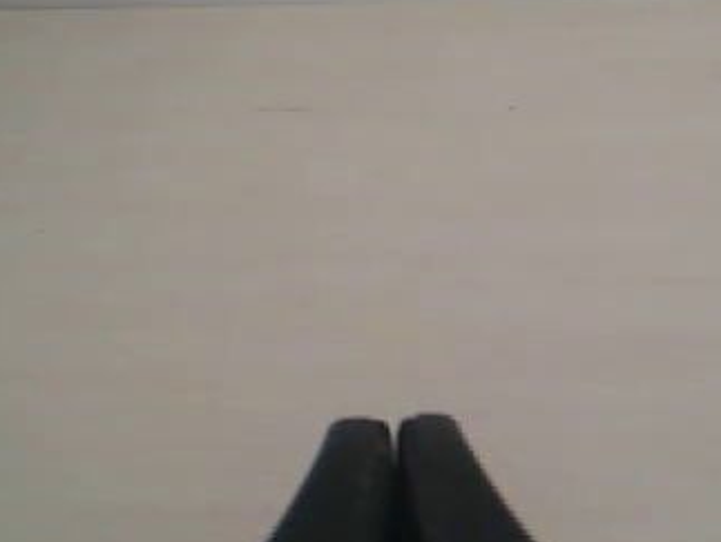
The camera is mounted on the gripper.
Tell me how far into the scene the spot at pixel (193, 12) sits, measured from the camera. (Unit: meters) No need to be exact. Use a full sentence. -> The camera sees the spot at pixel (193, 12) at a depth of 0.67 m.
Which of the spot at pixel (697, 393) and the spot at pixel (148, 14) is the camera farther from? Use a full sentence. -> Comparing the spot at pixel (148, 14) and the spot at pixel (697, 393), the more distant object is the spot at pixel (148, 14).
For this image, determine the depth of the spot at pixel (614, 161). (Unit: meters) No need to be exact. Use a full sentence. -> Seen from the camera, the spot at pixel (614, 161) lies at a depth of 0.52 m.
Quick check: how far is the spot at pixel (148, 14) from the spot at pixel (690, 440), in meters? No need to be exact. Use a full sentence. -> The spot at pixel (148, 14) and the spot at pixel (690, 440) are 0.44 m apart.
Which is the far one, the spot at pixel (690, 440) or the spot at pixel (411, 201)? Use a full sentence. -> Comparing the spot at pixel (690, 440) with the spot at pixel (411, 201), the object at greater depth is the spot at pixel (411, 201).
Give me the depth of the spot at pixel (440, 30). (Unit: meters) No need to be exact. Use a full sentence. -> In this image, the depth of the spot at pixel (440, 30) is roughly 0.65 m.
